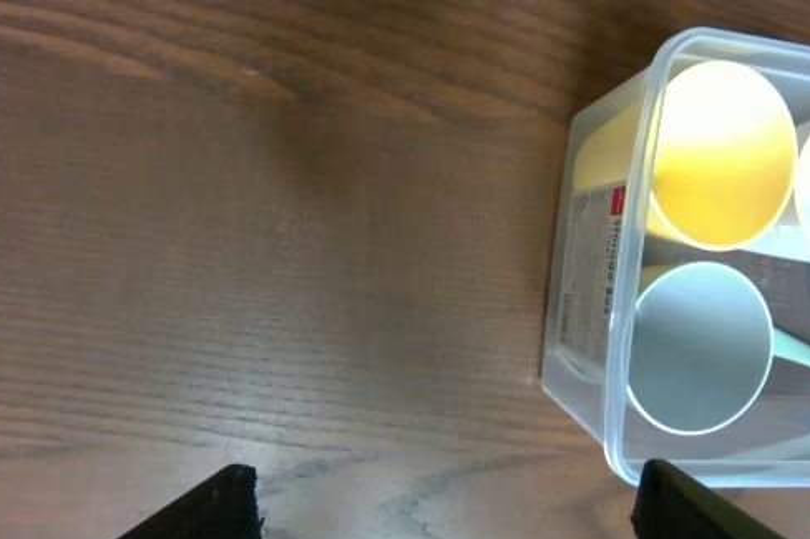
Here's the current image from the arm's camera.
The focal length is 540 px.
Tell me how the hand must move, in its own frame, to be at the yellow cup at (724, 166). 13.4 centimetres to the right, then 2.1 centimetres up, then 18.7 centimetres forward
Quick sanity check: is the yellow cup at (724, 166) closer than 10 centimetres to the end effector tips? No
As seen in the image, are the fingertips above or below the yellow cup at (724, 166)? Below
